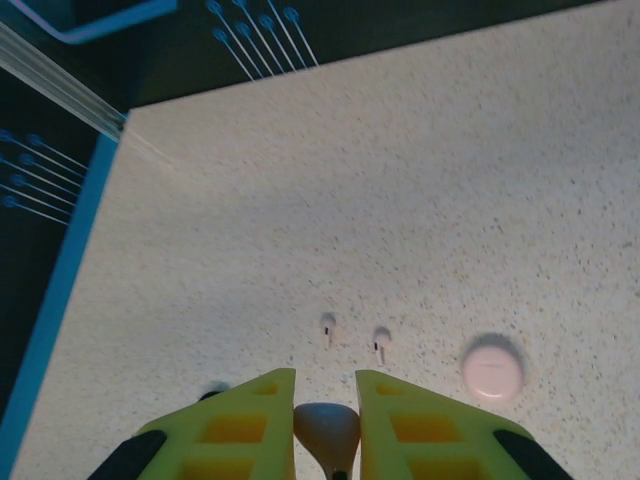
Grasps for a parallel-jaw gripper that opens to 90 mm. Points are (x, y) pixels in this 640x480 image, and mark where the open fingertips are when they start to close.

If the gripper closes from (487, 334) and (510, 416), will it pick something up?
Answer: Yes

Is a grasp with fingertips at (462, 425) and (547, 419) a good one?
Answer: No

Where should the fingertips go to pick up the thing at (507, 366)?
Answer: [[451, 373], [536, 375]]

